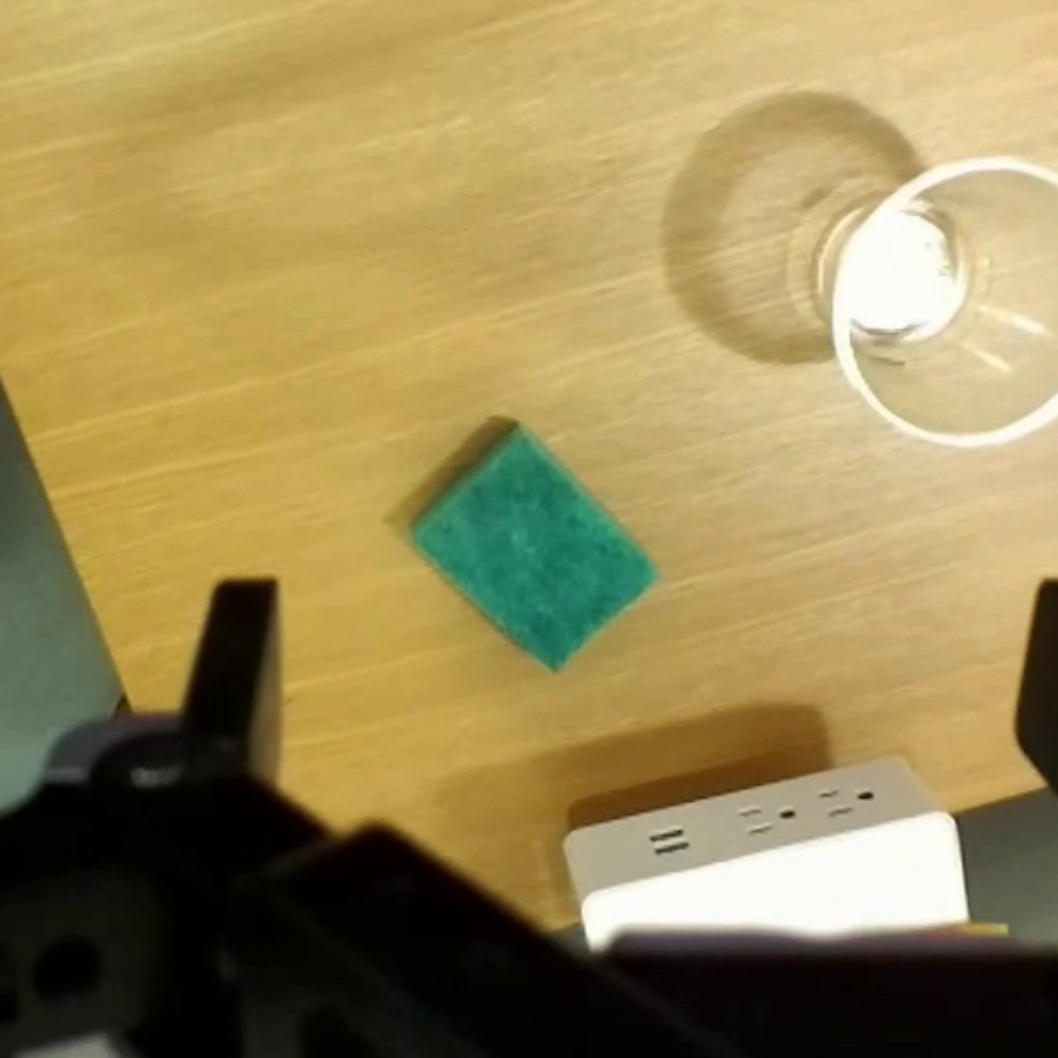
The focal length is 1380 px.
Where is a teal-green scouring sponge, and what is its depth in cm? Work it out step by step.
Pixel: (534, 547)
Endpoints: (446, 464), (607, 624)
Apparent span = √((607 − 446)² + (624 − 464)²) = 227 px
True span ≈ 9.1 cm
Depth = focal length × true span ÷ apparent span = 1380 × 9.1 ÷ 227 = 55.3 cm
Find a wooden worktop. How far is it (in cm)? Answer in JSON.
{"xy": [341, 4], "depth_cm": 48.9}
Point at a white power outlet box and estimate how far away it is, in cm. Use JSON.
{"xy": [773, 855], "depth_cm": 51.9}
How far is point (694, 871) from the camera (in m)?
0.520
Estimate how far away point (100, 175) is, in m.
0.502
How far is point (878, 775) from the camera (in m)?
0.549
